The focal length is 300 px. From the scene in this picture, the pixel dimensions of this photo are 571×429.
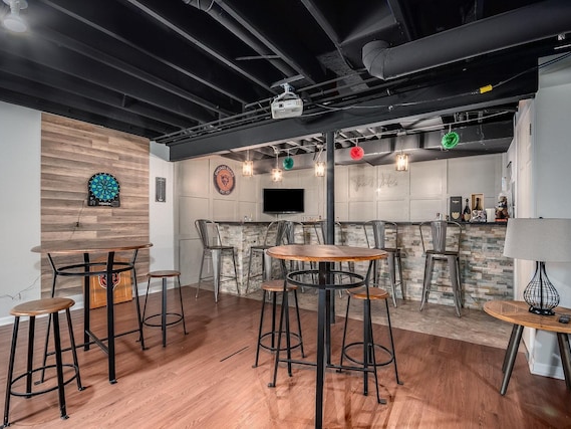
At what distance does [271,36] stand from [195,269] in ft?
14.9

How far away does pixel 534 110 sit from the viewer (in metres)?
2.42

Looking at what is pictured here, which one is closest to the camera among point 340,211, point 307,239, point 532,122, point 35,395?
point 35,395

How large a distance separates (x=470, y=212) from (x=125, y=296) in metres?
6.22

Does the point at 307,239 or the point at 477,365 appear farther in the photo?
the point at 307,239

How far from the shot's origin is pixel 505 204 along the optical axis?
416cm

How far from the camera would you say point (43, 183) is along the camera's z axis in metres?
3.78

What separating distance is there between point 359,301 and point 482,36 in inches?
142

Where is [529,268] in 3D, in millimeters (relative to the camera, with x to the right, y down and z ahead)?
(2158, 479, 2635)

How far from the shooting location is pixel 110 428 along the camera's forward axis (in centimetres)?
175

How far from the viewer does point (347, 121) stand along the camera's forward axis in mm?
3415

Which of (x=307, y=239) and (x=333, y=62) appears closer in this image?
(x=333, y=62)

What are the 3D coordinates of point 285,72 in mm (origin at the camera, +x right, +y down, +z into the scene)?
(-1, -1359, 2853)

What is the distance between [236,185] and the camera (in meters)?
7.04

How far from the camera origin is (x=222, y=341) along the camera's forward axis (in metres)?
3.01

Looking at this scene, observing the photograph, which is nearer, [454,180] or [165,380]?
[165,380]

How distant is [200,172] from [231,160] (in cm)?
104

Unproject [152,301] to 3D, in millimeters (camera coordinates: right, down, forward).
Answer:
(-1974, 1289, 4387)

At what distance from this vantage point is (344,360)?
2.62m

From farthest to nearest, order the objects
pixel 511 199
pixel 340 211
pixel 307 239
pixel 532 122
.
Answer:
pixel 340 211 > pixel 307 239 > pixel 511 199 > pixel 532 122

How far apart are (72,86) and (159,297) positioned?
3017 mm

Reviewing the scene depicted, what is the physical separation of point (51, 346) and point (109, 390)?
1.21m

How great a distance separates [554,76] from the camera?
7.52 feet
